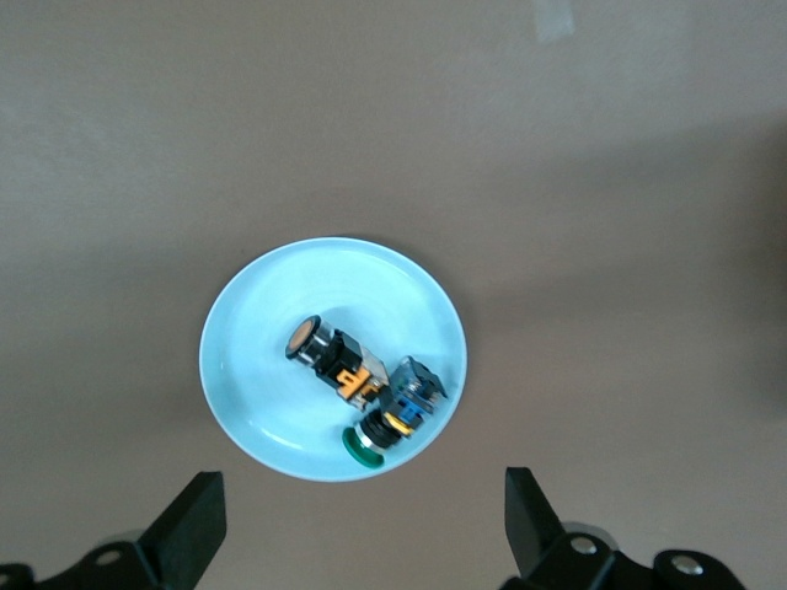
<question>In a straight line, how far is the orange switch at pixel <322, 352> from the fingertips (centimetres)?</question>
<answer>15.0 centimeters</answer>
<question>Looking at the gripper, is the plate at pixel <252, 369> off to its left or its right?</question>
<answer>left</answer>
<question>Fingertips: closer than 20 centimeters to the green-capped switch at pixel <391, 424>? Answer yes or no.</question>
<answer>yes</answer>
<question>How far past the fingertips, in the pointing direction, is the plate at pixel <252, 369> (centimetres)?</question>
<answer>18.4 centimeters</answer>
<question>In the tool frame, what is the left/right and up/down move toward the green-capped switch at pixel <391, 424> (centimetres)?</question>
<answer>right 0.6 centimeters, then down 3.7 centimeters</answer>
